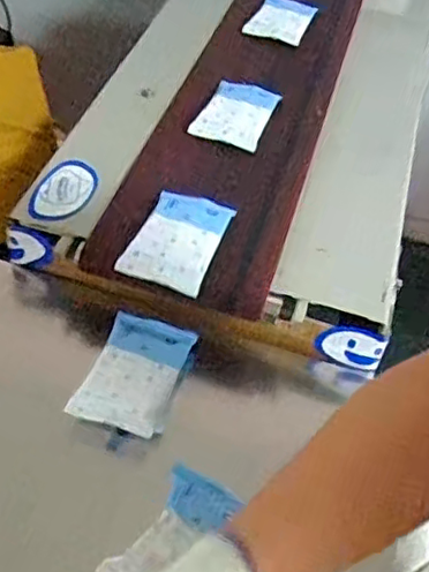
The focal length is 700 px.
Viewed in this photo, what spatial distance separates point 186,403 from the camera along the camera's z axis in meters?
0.82

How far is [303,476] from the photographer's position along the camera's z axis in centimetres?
38.6

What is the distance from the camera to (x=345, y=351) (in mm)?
764

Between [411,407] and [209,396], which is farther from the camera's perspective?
[209,396]

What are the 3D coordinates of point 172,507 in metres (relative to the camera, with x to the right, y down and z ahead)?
(-0.037, 0.195, 0.638)

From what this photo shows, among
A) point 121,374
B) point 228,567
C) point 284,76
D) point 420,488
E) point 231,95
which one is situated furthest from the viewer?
point 284,76

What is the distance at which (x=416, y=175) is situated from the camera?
1801 millimetres

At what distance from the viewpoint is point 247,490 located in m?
0.84

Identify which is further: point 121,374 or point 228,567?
point 121,374

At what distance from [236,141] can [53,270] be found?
0.936 ft

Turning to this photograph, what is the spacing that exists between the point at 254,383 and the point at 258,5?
59.8 cm

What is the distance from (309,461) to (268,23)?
2.705 feet

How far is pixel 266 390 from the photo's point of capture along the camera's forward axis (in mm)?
829

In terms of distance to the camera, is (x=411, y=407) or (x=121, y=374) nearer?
(x=411, y=407)

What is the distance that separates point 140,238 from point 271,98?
32.6 cm

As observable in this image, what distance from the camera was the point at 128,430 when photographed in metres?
0.67

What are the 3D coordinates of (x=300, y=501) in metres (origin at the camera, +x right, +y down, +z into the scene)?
(0.046, 0.114, 0.382)

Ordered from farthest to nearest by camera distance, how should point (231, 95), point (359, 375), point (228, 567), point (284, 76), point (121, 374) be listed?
point (284, 76) > point (231, 95) > point (359, 375) > point (121, 374) > point (228, 567)

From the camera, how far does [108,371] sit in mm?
708

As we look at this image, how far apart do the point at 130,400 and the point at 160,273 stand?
0.13 metres

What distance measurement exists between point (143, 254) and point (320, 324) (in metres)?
0.20

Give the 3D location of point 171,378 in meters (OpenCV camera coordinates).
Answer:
(-0.043, 0.092, 0.715)

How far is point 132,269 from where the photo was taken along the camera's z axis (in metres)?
0.71
